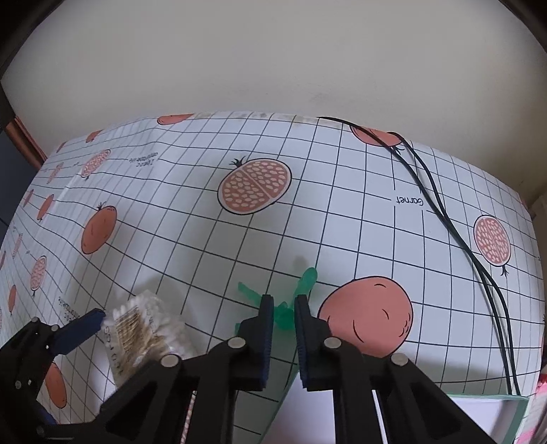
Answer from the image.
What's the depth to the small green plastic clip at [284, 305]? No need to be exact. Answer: 13 centimeters
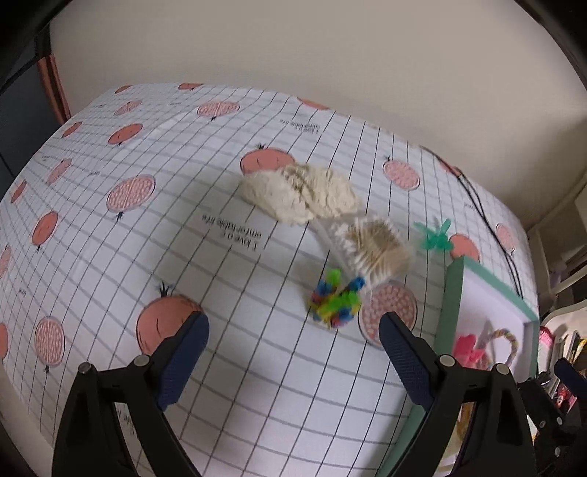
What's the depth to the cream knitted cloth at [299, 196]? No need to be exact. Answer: 20 centimeters
